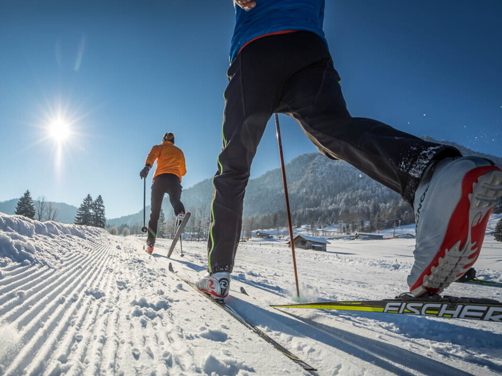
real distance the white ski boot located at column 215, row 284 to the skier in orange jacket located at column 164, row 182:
2.609 m.
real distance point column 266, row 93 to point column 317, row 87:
0.211 m.
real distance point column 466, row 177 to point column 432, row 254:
0.223 m.
